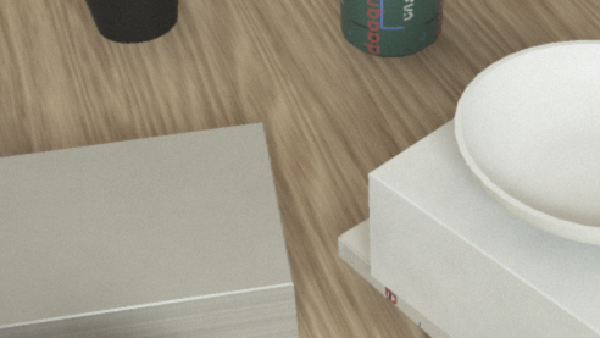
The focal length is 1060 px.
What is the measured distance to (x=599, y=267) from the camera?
0.43 metres

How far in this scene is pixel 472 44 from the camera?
28.79 inches

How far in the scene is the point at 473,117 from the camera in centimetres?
47.5

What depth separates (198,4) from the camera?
2.588 ft

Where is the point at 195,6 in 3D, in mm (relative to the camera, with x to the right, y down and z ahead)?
(-77, -120, 786)

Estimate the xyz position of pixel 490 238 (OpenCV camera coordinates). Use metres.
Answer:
(0.081, 0.029, 0.449)

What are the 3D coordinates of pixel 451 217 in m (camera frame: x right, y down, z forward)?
(0.066, 0.021, 0.460)

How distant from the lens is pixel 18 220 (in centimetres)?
56.1

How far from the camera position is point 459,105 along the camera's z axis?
468 millimetres

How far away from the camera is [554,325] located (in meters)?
0.43

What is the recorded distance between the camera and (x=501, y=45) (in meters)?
0.73

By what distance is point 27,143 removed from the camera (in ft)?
2.23
